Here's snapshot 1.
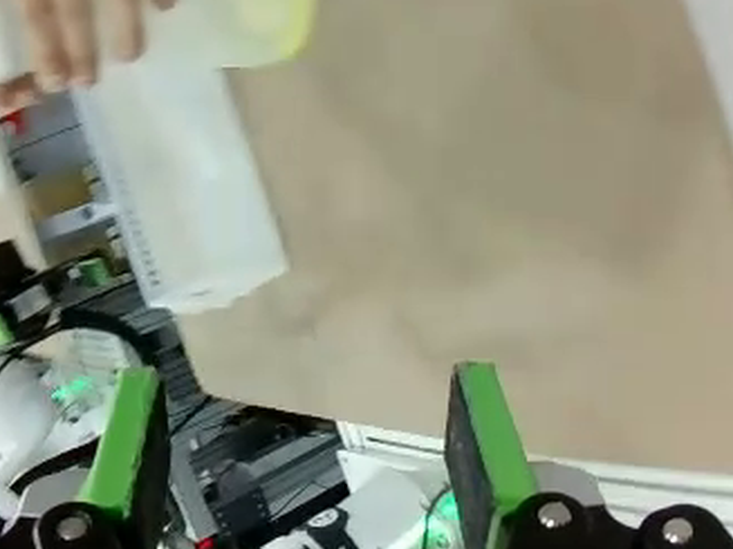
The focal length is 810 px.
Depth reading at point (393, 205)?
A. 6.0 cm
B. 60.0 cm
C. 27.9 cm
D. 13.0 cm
B
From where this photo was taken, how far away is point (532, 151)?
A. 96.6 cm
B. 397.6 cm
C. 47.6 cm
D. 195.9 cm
C
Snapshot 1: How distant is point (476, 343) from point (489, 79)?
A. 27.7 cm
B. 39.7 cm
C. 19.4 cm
C
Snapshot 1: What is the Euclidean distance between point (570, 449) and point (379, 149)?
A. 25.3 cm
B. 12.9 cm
A
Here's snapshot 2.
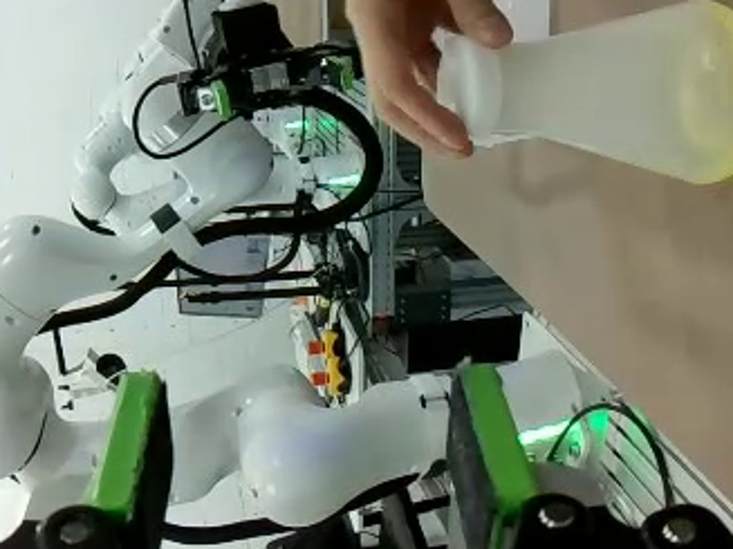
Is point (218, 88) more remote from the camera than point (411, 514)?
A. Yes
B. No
B
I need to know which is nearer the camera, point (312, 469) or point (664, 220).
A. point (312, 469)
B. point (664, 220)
B
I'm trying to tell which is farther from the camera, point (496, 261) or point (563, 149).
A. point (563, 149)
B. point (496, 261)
B
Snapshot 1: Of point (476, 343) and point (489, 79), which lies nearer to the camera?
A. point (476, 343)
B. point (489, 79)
B
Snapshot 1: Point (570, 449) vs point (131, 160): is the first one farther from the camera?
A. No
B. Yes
A
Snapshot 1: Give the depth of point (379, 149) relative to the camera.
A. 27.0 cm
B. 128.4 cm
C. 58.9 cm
C
